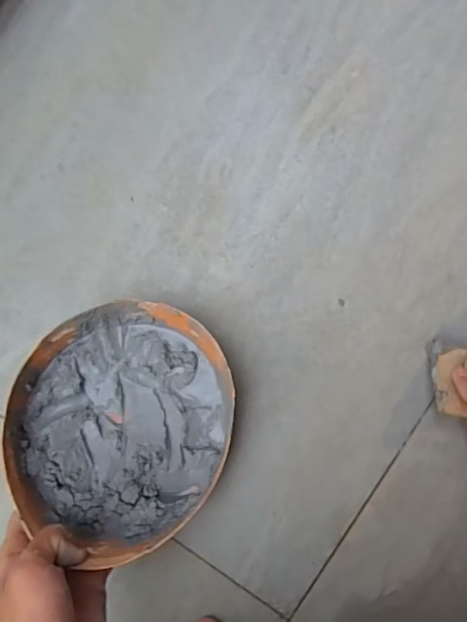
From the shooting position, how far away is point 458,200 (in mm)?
430

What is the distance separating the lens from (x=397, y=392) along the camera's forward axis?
42.4 cm

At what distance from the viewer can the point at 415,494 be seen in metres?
0.416

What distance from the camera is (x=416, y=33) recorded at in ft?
1.442

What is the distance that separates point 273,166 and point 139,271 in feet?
0.494

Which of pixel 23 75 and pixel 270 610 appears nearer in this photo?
pixel 270 610

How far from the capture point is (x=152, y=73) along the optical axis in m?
0.456

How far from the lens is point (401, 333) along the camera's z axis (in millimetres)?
427

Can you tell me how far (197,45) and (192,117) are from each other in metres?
0.065

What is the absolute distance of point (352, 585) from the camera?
415 mm

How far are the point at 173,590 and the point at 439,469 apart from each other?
9.75 inches

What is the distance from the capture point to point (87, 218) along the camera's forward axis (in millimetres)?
454

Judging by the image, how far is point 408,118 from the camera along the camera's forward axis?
0.435 metres

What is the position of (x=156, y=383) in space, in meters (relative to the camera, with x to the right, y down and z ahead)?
(-0.065, 0.062, 0.425)

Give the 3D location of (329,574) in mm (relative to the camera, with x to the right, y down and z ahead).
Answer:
(80, 221, 418)

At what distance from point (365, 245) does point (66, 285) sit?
0.869 feet

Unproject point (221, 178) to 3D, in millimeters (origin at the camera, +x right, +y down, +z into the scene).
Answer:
(-11, -119, 448)

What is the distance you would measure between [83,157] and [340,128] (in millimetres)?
233

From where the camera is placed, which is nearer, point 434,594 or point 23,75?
point 434,594

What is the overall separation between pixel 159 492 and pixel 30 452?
10.6 centimetres

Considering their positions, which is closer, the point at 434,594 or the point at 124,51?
the point at 434,594
